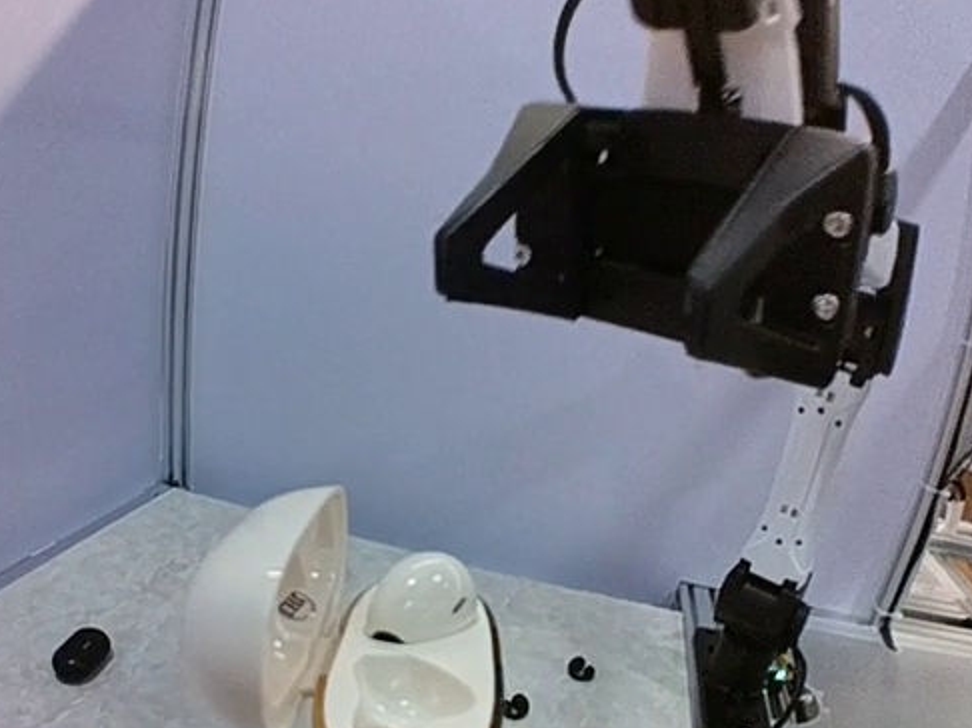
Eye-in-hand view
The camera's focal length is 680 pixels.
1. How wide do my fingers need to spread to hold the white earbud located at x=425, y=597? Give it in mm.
around 15 millimeters
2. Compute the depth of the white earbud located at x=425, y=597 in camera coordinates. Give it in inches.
around 3.6 inches
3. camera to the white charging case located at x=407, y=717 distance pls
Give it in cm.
around 7.3 centimeters
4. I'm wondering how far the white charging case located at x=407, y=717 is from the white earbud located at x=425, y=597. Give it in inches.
around 0.8 inches
